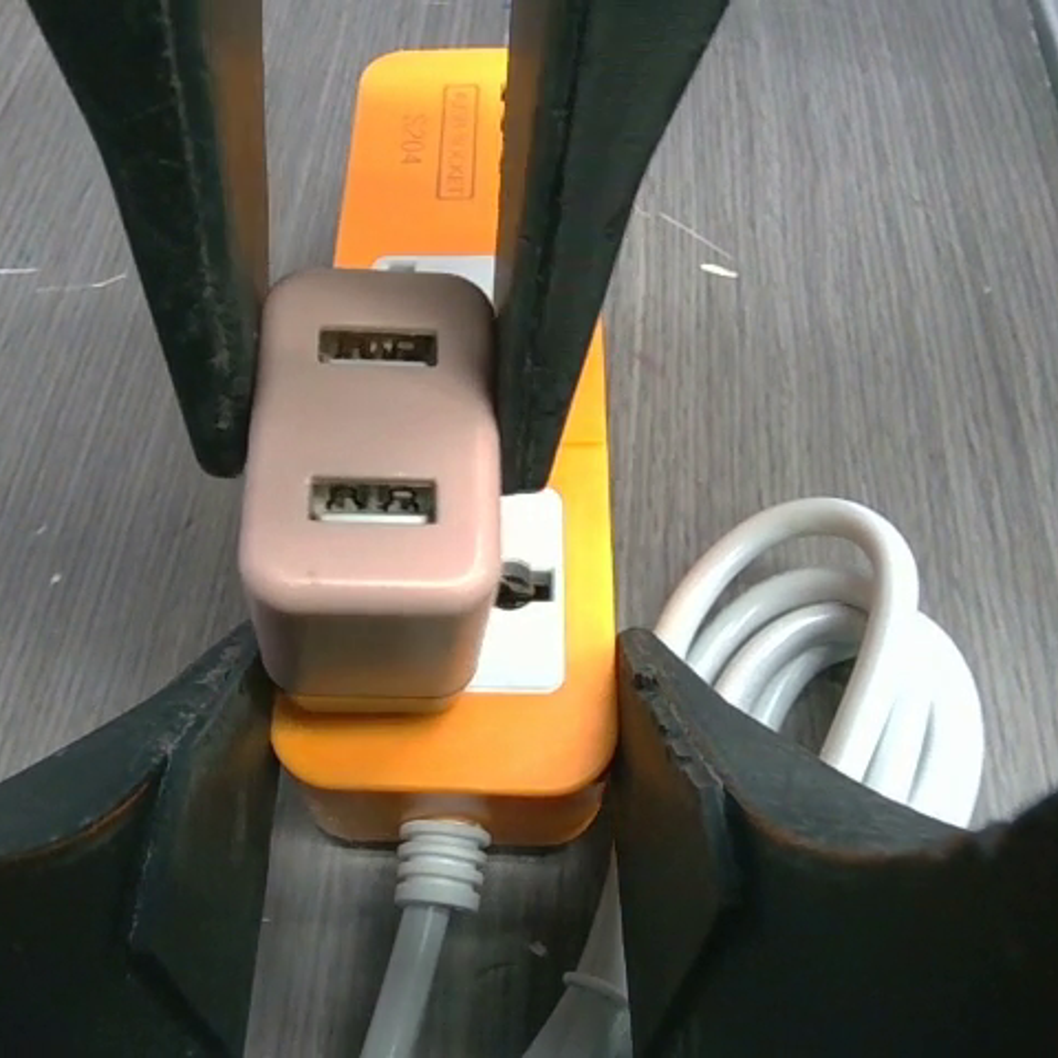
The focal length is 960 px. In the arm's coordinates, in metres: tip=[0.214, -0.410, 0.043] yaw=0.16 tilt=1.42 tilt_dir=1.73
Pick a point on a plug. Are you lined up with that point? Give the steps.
Plug: pixel (369, 560)
Spot straight below the gripper: (440, 649)
Offset right in the picture ≈ -0.005 m
Offset up in the picture ≈ -0.017 m, ignoring height (the point only appears above the landing spot because of the viewpoint)
Picture right, in the arm's axes = (cos(yaw), sin(yaw)) = (cos(0.16), sin(0.16)) = (0.987, 0.159)
Picture up, in the arm's axes = (-sin(yaw), cos(yaw)) = (-0.159, 0.987)
Move = offset right × picture right + offset up × picture up = -0.005 × (0.987, 0.159) + (-0.017) × (-0.159, 0.987) = (-0.002, -0.018) m
New position = tip + move = (0.214, -0.410) + (-0.002, -0.018) = (0.212, -0.428) m
Distance to move = √((-0.002)² + (-0.018)²) = 0.018 m
Lined up (within 0.02 m)? 0.018 < 0.02, so yes
